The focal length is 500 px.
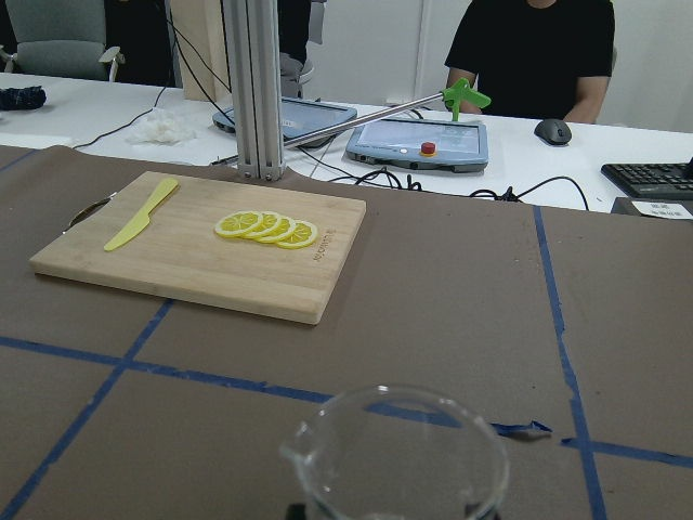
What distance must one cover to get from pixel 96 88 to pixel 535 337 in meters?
1.426

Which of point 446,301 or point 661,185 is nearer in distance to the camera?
point 446,301

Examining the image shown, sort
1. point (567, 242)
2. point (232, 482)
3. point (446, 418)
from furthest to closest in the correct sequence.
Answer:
point (567, 242)
point (446, 418)
point (232, 482)

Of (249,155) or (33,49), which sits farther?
(33,49)

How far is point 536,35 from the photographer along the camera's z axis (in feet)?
5.006

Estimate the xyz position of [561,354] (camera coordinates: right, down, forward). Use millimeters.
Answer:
(202, 91, 474)

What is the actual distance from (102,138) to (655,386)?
1.153 meters

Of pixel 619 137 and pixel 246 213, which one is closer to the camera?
pixel 246 213

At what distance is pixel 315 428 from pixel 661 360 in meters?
0.332

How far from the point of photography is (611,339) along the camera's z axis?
1.614 ft

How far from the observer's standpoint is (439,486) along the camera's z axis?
1.083 ft

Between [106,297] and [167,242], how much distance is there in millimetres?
93

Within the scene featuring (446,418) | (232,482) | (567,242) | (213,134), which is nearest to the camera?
(232,482)

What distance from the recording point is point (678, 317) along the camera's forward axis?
0.520 m

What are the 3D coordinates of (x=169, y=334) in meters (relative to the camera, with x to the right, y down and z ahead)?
(-0.172, 0.073, 0.483)

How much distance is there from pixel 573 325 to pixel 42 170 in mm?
768

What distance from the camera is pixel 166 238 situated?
1.920 ft

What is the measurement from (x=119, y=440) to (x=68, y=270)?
0.234 metres

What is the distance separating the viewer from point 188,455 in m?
0.377

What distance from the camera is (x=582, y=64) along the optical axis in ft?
4.963

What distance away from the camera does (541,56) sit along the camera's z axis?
1.537 metres

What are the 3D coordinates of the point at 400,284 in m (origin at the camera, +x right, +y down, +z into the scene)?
(0.058, 0.029, 0.556)

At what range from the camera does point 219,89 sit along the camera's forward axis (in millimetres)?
1370
